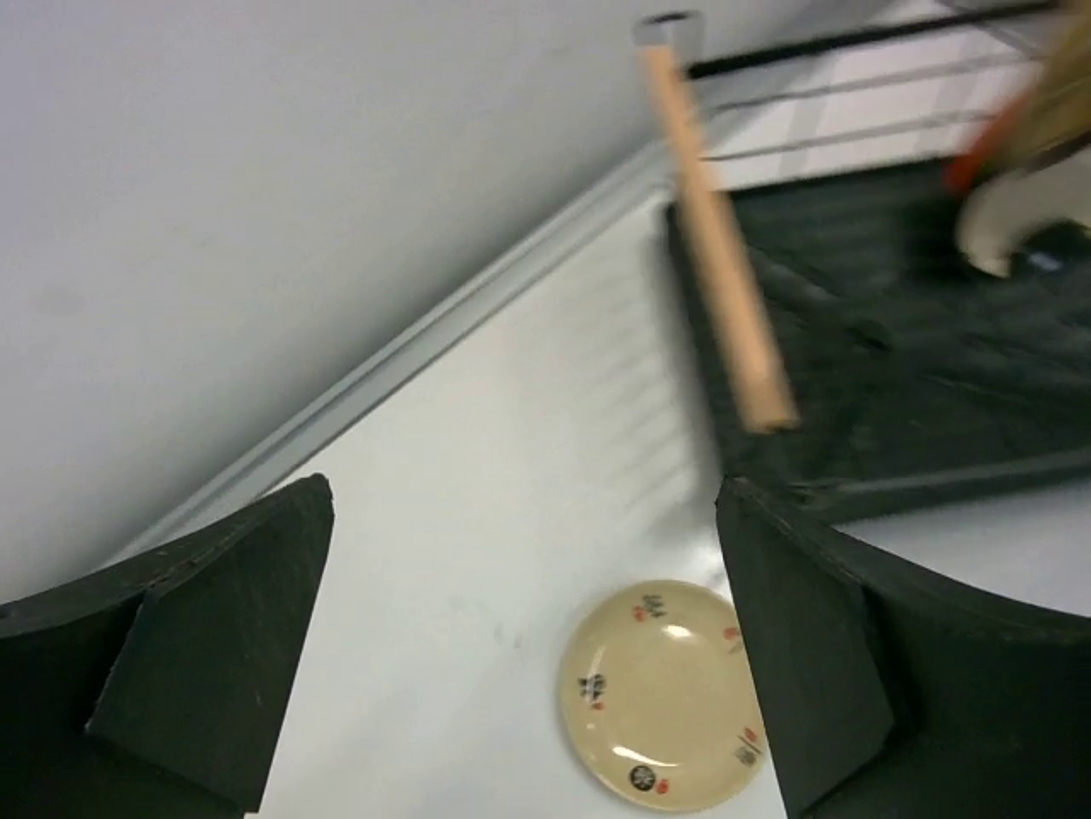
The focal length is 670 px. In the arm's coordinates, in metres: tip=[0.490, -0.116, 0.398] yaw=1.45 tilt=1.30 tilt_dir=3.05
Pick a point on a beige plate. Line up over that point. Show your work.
Beige plate: pixel (660, 715)
Spot straight below the gripper: (603, 647)
Gap right in the picture: about 0.039 m
Gap up in the picture: about -0.047 m
Picture right, in the arm's axes = (cos(yaw), sin(yaw)) = (cos(1.45), sin(1.45)) = (0.121, 0.993)
Picture up, in the arm's axes = (-sin(yaw), cos(yaw)) = (-0.993, 0.121)
Move = gap right * picture right + gap up * picture up = 0.039 * (0.121, 0.993) + (-0.047) * (-0.993, 0.121) = (0.051, 0.033) m
Goal = tip + move = (0.490, -0.116) + (0.051, 0.033) = (0.541, -0.083) m
Length of the move = sqrt(0.051^2 + 0.033^2) = 0.061 m
Lined up before the move (within 0.02 m)? 0.061 >= 0.02, so no
